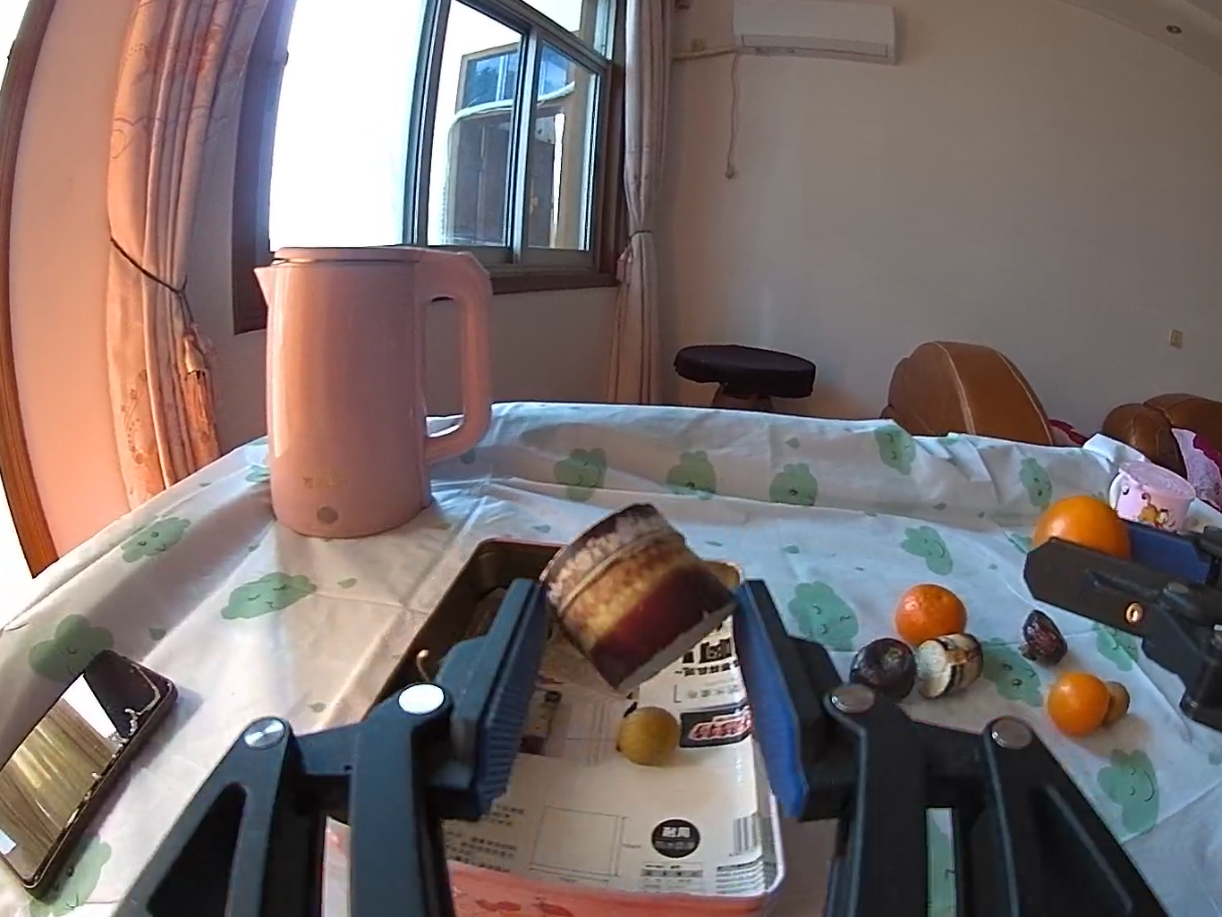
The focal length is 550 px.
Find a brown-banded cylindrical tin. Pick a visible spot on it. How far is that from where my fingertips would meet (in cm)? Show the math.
Where the fingertips would meet: pixel (637, 599), depth ≈ 13.1 cm
Brown-banded cylindrical tin: pixel (637, 608), depth ≈ 10.2 cm
Forward = object depth − fingertip depth = 10.2 − 13.1 = -2.9 cm
Right of the fingertips ≈ 0.0 cm
Down from the fingertips ≈ -0.6 cm
Straight-line distance = √(forward² + right² + down²) = √((-2.9)² + 0.0² + (-0.6)²) = 3.0 cm
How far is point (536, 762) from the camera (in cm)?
20.8
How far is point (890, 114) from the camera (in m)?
2.02
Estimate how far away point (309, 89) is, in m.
0.89
